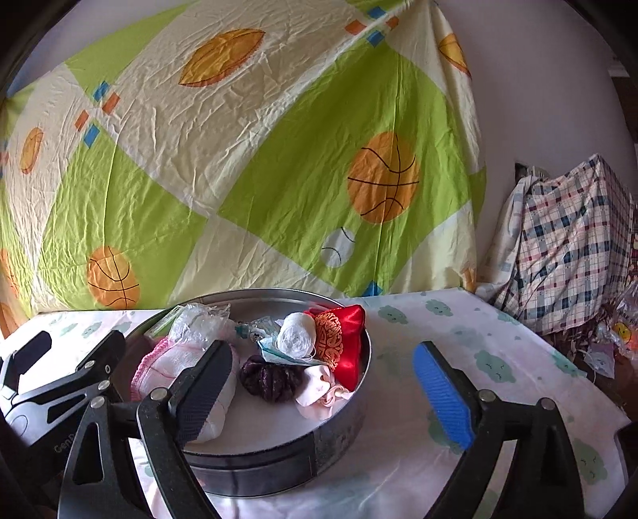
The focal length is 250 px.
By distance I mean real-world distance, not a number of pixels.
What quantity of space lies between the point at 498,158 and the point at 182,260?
2.341 feet

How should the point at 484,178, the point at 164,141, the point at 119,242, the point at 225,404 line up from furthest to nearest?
the point at 484,178 → the point at 119,242 → the point at 164,141 → the point at 225,404

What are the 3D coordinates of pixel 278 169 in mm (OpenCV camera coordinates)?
(-70, -171, 368)

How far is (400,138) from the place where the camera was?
372 mm

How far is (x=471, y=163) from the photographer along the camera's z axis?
1.226 feet

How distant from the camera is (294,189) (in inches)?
15.41

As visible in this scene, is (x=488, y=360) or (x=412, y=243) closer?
(x=488, y=360)

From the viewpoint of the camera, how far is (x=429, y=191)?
0.407 meters

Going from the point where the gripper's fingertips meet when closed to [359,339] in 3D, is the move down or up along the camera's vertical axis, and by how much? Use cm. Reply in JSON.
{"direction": "down", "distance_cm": 2.2}

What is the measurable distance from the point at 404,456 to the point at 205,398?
0.169m

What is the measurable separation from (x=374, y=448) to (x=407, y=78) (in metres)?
0.554

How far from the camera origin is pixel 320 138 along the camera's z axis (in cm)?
36.5

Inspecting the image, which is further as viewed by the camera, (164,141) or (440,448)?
(164,141)

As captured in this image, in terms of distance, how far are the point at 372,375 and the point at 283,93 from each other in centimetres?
42.8

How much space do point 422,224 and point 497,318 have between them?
0.222 m

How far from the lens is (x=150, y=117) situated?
276 millimetres

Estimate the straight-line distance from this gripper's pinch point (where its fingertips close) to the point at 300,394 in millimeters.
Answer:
112

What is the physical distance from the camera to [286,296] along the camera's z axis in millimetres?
334

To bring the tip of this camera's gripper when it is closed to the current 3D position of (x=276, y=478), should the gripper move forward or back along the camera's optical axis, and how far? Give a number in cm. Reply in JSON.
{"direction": "back", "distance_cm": 2.0}

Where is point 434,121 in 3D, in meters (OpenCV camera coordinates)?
(0.211, -0.285, 0.357)

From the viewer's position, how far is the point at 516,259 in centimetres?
43.0

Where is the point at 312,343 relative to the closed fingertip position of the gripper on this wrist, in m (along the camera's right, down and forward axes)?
(-0.010, 0.024, 0.082)

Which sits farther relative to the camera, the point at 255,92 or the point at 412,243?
the point at 412,243

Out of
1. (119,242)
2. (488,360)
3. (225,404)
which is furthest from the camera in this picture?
(119,242)

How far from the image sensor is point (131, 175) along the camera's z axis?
0.301m

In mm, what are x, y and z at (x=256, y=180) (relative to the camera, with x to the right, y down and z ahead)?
(-104, -152, 365)

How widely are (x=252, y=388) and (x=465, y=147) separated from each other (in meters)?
0.513
